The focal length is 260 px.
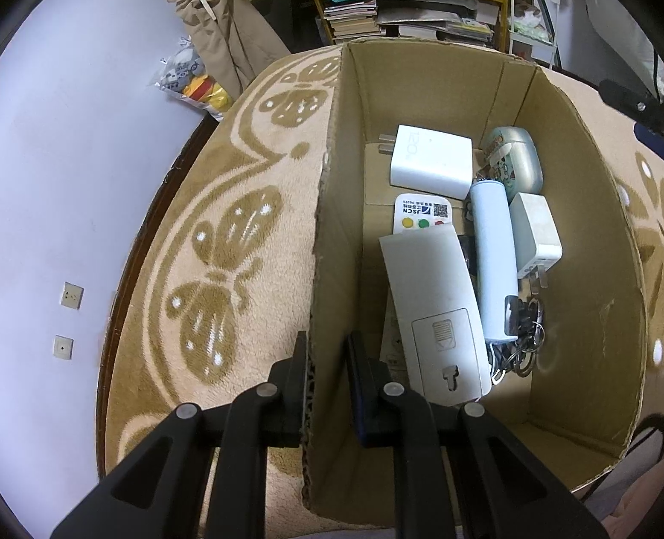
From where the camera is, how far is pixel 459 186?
0.167 meters

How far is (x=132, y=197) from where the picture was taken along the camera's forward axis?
775 millimetres

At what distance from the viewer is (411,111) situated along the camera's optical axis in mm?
176

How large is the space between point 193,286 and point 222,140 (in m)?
0.215

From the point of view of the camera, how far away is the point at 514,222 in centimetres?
14.5

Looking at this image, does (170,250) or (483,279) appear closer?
(483,279)

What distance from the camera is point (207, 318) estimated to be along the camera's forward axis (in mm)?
220

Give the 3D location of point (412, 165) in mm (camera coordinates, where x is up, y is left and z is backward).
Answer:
(74, -58, -171)

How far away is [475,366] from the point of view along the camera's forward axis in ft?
0.403

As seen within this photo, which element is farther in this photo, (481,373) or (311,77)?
(311,77)

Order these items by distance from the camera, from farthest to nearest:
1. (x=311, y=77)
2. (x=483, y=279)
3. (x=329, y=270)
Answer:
(x=311, y=77), (x=483, y=279), (x=329, y=270)

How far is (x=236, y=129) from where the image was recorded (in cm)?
31.5

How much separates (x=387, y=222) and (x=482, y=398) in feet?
0.469

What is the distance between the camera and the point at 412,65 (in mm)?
134

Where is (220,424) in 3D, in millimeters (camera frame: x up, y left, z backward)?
(-47, 33, -64)

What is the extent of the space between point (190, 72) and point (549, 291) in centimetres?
113.0

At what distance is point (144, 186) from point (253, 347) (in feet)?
3.272

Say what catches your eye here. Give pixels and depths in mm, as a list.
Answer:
- white remote (422,213): 169 mm
- smaller white plug (535,234): 125 mm
- cardboard box (333,232): 95 mm
- pale green tin (514,157): 137 mm
- large white charger (433,162): 168 mm
- tan blanket (213,258): 241 mm
